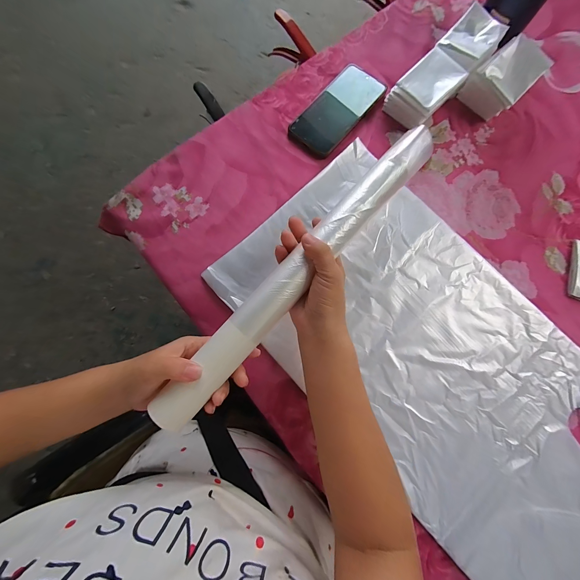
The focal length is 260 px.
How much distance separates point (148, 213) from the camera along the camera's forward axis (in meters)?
0.380

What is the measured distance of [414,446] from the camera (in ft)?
1.055

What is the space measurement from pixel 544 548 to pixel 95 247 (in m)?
1.361

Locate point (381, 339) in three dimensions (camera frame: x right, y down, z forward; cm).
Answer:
(12.1, 6.5, 34.4)

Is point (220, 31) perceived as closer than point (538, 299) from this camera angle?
No

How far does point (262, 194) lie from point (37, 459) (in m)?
0.485

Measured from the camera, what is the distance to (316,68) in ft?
1.368

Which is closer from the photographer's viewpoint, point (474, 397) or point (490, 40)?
point (474, 397)

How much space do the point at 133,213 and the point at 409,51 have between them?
0.510 m

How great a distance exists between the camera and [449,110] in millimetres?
407

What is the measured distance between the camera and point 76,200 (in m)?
0.970

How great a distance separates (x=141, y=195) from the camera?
385 millimetres

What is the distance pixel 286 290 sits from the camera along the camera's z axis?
0.264 metres

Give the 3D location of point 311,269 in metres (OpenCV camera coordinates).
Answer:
(0.021, -0.021, 0.263)

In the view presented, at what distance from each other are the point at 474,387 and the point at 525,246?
0.217m

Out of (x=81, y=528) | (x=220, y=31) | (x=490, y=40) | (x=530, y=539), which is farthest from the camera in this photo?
(x=220, y=31)

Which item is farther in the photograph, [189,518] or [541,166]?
[541,166]

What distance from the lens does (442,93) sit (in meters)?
0.354

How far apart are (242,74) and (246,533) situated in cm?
145.3

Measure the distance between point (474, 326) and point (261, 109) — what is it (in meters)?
0.445

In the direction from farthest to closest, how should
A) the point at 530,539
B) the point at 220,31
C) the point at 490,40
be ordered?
the point at 220,31 → the point at 490,40 → the point at 530,539

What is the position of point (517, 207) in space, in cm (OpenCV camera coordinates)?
(33.2, -11.9, 37.8)

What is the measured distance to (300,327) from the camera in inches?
10.81
